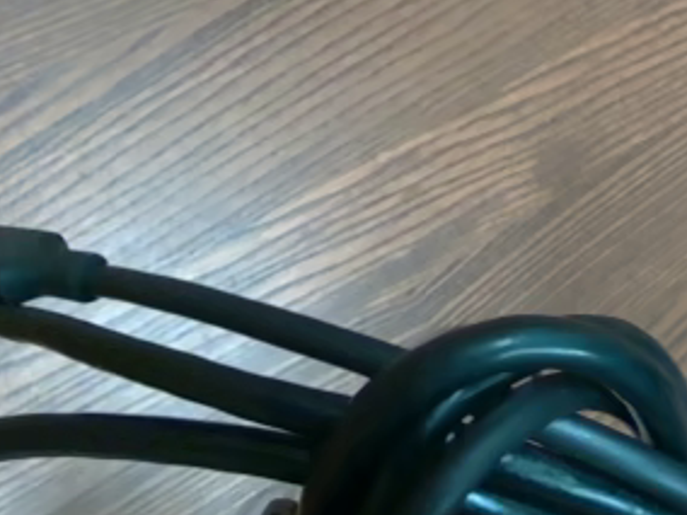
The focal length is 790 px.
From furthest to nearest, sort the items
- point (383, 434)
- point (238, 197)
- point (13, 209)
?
point (238, 197)
point (13, 209)
point (383, 434)

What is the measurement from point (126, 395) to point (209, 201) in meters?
0.11

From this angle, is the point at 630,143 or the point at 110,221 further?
the point at 630,143

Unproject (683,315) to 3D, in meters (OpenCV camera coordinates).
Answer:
(0.204, 0.035, 0.468)

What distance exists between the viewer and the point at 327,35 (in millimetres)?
453

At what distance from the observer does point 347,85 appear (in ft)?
1.47

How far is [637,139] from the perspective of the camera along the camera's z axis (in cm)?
49.1

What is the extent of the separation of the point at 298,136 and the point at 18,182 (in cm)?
14.6

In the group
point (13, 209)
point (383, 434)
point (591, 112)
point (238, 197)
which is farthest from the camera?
point (591, 112)

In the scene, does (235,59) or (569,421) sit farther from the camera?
(235,59)

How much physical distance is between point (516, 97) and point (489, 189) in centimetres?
6.4

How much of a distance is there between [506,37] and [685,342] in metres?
0.21

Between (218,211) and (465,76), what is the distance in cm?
17.2

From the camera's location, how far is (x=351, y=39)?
0.46 metres

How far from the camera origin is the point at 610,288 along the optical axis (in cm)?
46.0

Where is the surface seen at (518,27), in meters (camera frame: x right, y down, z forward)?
(0.109, -0.143, 0.489)

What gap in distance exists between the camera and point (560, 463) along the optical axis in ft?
0.26

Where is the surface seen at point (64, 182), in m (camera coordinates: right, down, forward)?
(-0.140, -0.038, 0.396)

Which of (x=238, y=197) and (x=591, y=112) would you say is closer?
(x=238, y=197)

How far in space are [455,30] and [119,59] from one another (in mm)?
198

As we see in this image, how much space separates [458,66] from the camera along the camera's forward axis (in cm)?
47.1

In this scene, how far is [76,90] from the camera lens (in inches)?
16.09

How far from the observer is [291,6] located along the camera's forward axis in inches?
17.81
